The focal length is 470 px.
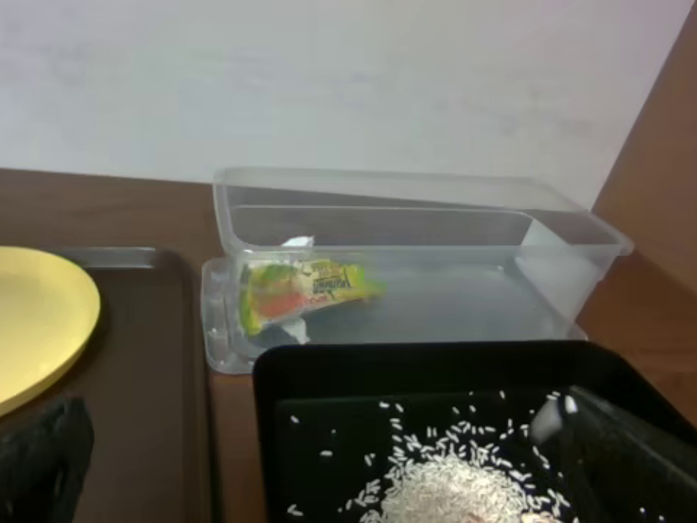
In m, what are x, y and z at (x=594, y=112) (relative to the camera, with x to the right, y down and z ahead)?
(0.325, -0.198, 0.646)

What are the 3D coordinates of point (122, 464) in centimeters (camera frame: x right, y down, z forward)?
(-12.4, 11.2, 25.0)

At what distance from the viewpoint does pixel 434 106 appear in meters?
0.597

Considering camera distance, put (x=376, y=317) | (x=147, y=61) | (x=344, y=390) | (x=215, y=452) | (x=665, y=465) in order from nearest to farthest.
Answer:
(x=665, y=465) < (x=215, y=452) < (x=344, y=390) < (x=376, y=317) < (x=147, y=61)

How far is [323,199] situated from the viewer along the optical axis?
0.417m

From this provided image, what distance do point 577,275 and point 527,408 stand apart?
12.1 cm

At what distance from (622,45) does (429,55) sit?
248mm

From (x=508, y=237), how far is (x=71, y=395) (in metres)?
0.414

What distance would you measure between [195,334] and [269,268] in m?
0.085

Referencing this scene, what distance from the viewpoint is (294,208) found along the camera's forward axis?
0.406m

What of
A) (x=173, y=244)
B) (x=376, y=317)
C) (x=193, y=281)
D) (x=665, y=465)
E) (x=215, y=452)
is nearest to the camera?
(x=665, y=465)

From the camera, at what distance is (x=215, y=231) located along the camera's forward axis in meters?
0.491

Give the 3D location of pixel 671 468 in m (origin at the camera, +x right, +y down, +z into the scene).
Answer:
(0.043, 0.027, 0.066)

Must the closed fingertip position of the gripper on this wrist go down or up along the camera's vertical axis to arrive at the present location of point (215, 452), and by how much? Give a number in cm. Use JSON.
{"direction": "down", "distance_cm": 7.7}

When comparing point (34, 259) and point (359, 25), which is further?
point (359, 25)

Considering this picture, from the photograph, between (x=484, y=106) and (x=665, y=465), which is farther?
(x=484, y=106)

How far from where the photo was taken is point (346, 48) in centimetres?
54.0

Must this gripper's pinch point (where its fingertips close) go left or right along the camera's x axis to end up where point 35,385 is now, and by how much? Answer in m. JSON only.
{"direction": "left", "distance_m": 0.178}

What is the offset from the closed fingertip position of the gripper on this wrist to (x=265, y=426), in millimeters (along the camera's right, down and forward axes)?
(-44, 67, 193)

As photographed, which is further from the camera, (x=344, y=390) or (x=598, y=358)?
(x=598, y=358)

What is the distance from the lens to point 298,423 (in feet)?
0.977

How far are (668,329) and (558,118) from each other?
0.298 m

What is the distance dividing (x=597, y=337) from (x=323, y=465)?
12.07 inches

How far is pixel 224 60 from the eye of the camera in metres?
0.520

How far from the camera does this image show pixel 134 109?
1.734ft

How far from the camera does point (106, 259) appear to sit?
15.69 inches

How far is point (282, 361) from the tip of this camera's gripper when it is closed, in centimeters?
20.8
